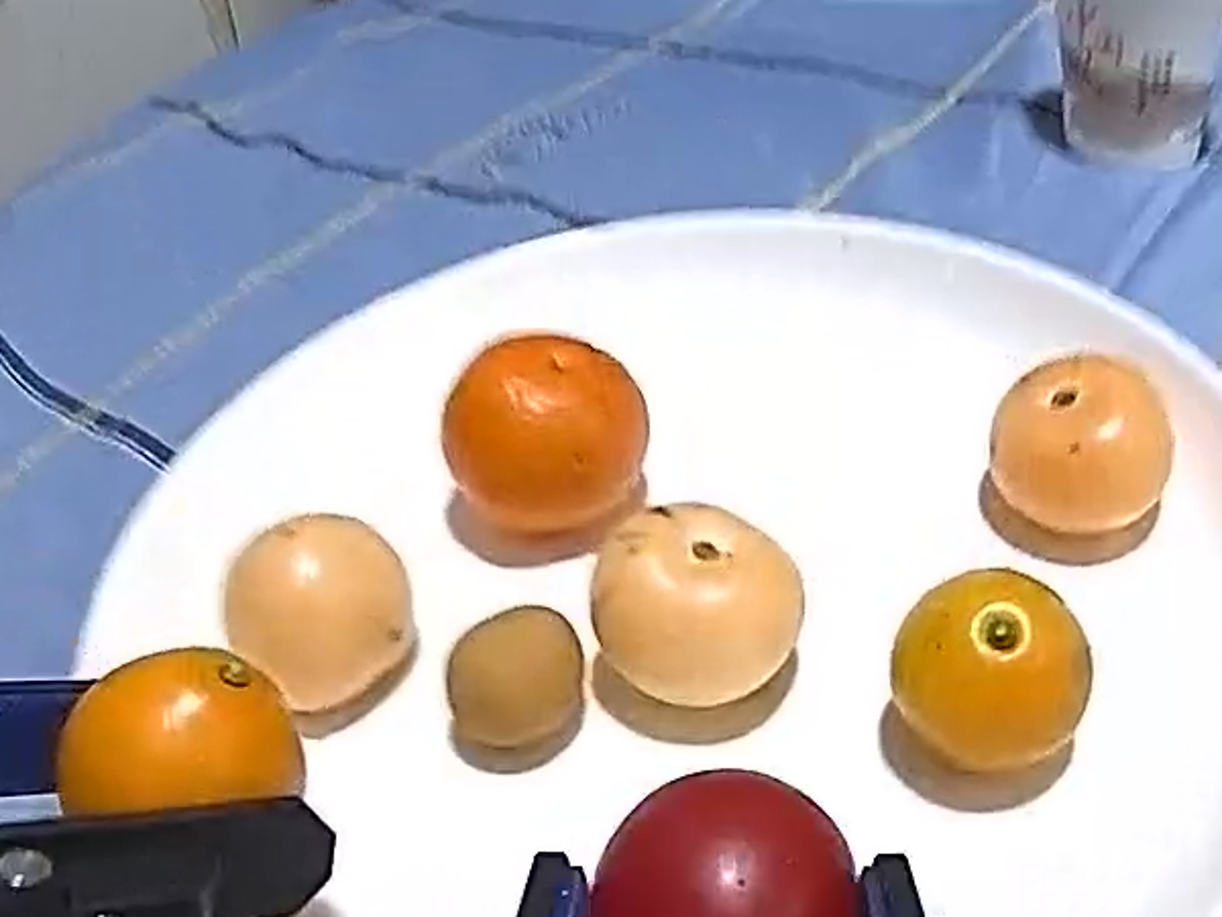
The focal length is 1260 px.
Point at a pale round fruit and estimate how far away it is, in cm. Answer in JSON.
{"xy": [699, 608], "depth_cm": 23.0}
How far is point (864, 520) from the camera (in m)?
0.289
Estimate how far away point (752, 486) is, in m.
0.302
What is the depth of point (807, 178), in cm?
44.4
